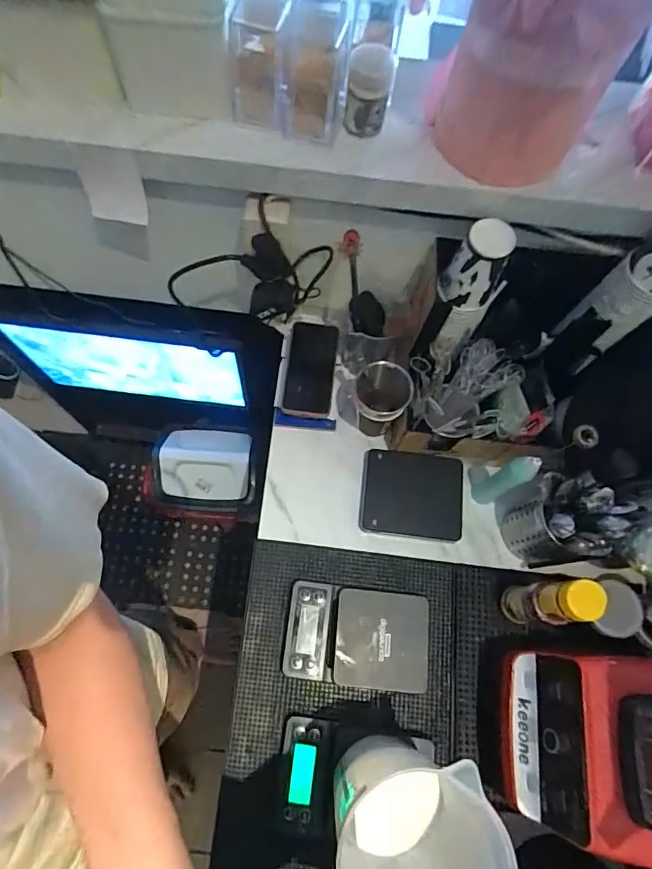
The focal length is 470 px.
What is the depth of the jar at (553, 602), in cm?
59.4
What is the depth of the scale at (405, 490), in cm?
70.9
